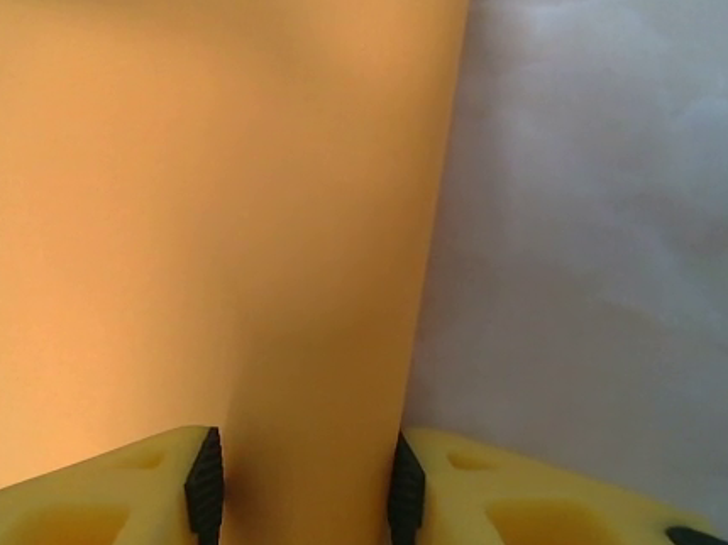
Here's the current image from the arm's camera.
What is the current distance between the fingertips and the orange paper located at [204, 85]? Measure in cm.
5.7 centimetres
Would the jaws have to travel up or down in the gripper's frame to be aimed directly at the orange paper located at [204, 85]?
up
